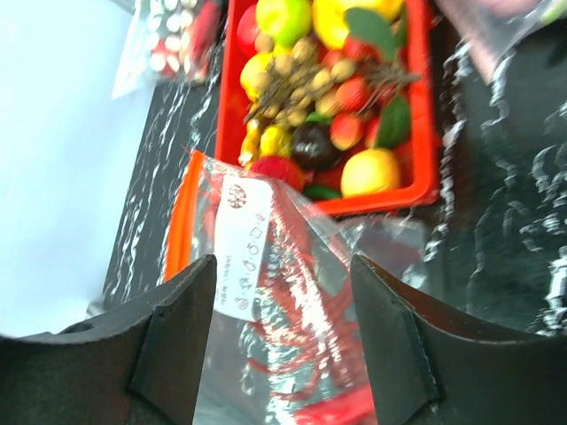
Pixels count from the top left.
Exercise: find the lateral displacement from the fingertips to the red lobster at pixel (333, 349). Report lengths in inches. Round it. 2 in right
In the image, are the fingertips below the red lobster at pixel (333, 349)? no
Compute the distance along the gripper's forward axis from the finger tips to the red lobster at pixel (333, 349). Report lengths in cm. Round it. about 3 cm
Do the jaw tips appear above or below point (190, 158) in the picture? below
